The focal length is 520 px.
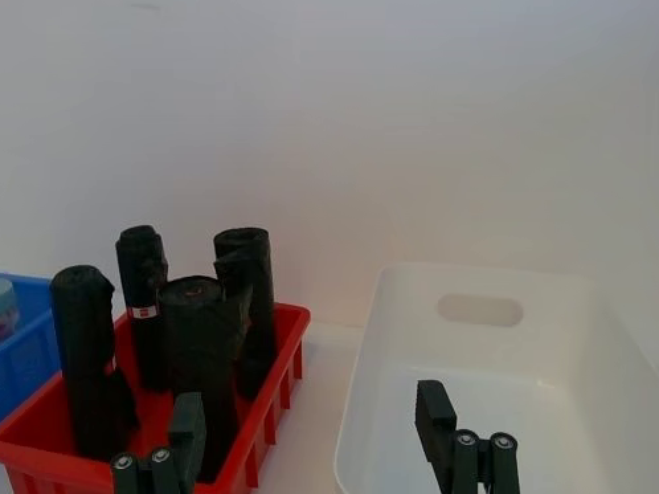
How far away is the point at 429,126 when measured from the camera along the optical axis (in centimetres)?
51.6

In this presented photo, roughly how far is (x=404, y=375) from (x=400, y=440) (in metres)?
0.085

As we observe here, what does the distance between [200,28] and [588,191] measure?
0.417m

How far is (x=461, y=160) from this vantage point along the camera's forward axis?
522 millimetres

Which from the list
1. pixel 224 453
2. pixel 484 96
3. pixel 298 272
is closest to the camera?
pixel 224 453

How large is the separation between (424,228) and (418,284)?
7.5 cm

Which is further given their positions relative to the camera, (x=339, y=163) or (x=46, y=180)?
(x=46, y=180)

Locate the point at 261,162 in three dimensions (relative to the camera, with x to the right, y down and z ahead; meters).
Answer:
(-0.075, -0.093, 0.569)

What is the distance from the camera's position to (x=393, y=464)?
1.393 ft

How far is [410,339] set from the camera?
52.9 centimetres

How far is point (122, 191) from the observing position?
621mm

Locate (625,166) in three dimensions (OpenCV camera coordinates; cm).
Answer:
(27.1, -7.5, 49.2)

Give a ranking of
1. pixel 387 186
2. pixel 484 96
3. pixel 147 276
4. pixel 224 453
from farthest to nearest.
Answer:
pixel 387 186, pixel 484 96, pixel 147 276, pixel 224 453

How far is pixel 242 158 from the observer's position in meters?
0.572

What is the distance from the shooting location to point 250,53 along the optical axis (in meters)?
0.527

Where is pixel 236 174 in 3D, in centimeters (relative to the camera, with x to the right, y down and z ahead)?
(-10.5, -8.2, 58.0)

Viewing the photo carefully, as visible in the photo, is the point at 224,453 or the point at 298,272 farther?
the point at 298,272

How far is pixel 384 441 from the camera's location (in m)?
0.446

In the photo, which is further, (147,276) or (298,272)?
(298,272)

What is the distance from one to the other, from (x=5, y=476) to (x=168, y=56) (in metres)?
0.423

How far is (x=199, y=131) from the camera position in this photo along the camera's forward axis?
571mm

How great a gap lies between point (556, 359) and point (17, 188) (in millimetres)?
664

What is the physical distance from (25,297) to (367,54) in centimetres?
44.4
